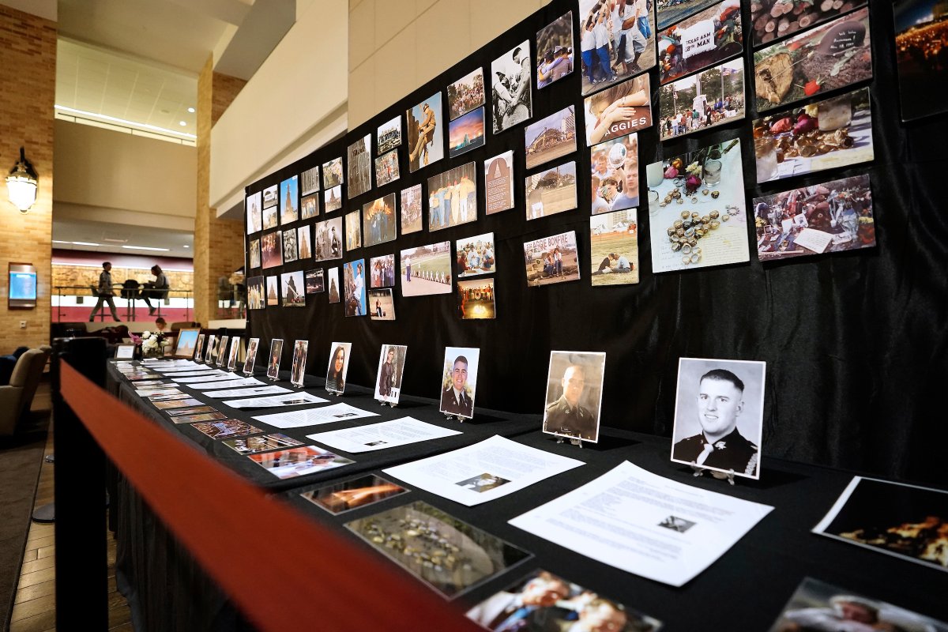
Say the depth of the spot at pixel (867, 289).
88.2 centimeters
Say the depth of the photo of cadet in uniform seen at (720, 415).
87.2 centimeters
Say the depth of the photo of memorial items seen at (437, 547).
66.0 centimeters
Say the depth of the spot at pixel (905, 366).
84.9 centimeters
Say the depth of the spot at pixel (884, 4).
86.8 centimeters
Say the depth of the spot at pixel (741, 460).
82.9 centimeters
